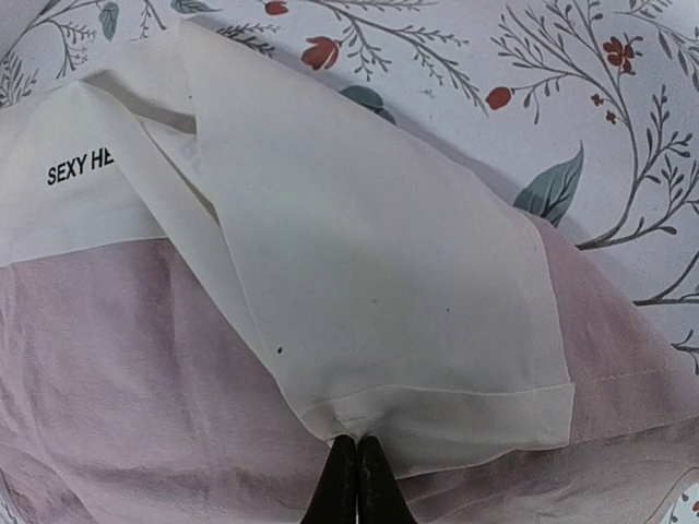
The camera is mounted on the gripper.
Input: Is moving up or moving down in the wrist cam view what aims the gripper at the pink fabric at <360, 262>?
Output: up
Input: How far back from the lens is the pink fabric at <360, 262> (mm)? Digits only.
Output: 96
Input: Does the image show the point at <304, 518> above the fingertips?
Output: no
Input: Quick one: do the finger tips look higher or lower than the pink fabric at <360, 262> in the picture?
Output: lower
